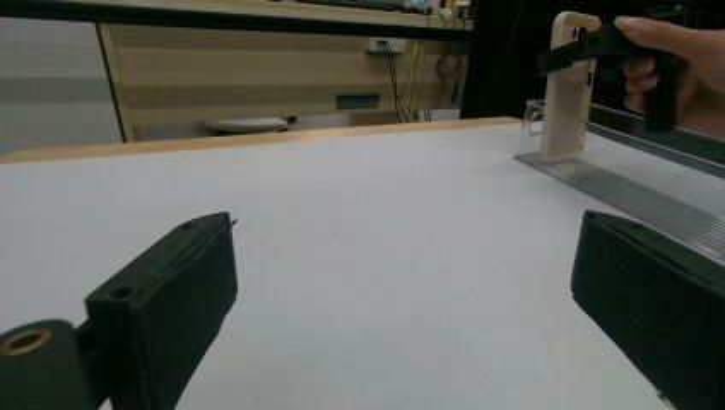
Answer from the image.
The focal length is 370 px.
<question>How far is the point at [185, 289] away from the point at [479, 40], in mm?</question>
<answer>1571 mm</answer>
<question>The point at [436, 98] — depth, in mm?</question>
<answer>1795 mm</answer>
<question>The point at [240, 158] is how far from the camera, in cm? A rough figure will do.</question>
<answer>41 cm</answer>
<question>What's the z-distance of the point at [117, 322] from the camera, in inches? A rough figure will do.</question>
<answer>2 in</answer>
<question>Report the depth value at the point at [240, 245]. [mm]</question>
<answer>270 mm</answer>
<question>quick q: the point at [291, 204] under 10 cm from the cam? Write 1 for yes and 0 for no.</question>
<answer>0</answer>
